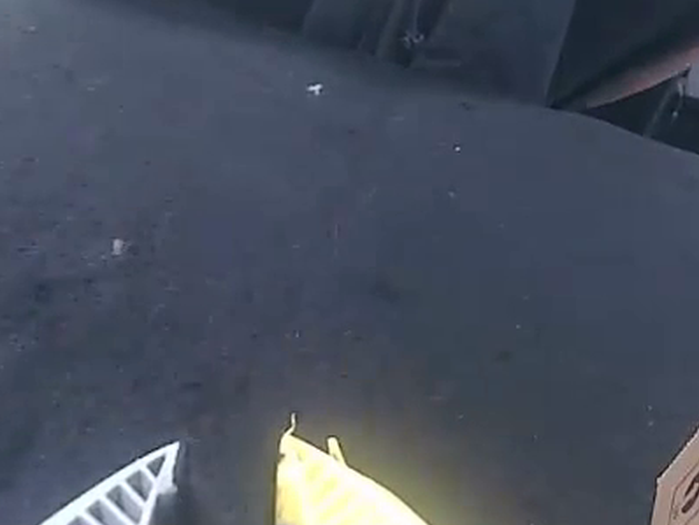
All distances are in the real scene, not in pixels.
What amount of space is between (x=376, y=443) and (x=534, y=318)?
0.092 meters

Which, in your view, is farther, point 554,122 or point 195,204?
point 554,122

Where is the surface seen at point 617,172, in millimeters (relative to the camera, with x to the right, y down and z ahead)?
(127, -42, 400)

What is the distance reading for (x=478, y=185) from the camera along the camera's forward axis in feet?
1.217

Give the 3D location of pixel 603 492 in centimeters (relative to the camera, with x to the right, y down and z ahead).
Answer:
(7.9, 7.2, 25.7)

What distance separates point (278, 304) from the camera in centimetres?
28.9

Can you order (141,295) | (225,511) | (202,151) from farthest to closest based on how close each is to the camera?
(202,151) > (141,295) > (225,511)

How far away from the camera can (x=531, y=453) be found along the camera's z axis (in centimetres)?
26.2

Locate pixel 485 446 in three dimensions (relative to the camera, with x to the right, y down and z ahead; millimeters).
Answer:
(44, 60, 261)

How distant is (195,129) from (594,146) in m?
0.196

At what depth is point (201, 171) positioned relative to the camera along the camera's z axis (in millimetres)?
339

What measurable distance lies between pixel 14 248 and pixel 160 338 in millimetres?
68

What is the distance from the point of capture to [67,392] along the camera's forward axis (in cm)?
24.2

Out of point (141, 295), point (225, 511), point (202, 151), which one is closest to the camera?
point (225, 511)

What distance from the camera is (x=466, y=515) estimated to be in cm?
24.0

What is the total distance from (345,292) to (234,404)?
69 millimetres

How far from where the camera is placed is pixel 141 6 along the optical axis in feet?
1.426

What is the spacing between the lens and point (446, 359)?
0.286 meters

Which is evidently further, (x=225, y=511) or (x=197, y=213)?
(x=197, y=213)

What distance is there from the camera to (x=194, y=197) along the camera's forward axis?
0.325 m

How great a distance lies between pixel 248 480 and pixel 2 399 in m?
0.080

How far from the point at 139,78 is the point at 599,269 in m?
0.227

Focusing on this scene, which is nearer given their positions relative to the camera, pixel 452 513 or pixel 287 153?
pixel 452 513
